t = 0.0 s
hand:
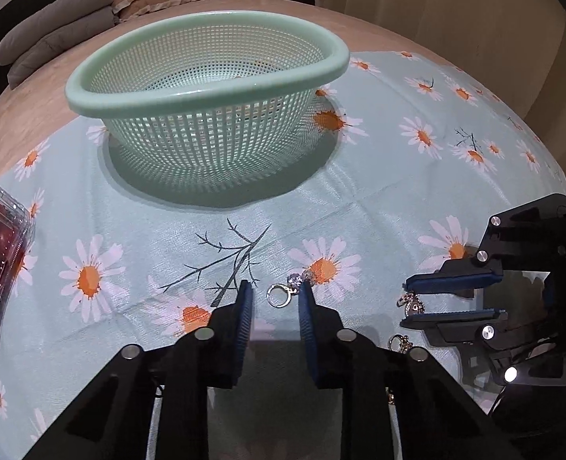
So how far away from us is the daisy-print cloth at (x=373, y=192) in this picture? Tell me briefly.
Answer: Depth: 161 millimeters.
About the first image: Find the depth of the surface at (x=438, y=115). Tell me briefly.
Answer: Looks like 229 millimeters.
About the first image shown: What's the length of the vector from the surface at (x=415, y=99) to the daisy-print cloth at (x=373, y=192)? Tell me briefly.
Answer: I get 185 millimeters.
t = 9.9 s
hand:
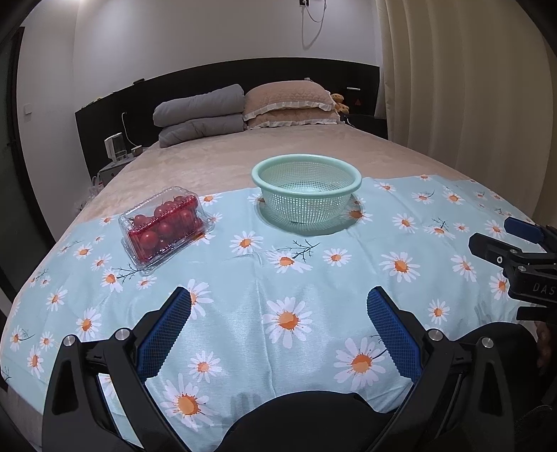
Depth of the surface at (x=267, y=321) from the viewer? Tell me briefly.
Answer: It's about 232 millimeters away.
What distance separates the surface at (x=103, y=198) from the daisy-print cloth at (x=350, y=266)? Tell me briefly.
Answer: The distance is about 840 millimeters.
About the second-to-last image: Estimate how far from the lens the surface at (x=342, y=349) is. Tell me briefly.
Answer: 74 millimeters.
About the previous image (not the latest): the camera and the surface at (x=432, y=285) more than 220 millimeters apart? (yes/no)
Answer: no
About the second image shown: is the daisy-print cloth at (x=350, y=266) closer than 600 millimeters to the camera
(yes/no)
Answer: yes
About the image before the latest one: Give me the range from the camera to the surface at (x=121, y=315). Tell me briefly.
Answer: Maybe 105 millimeters.
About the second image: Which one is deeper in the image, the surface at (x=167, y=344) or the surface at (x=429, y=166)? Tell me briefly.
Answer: The surface at (x=429, y=166), it's more distant.
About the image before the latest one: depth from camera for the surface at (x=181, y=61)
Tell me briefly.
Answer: Close to 201 millimeters.
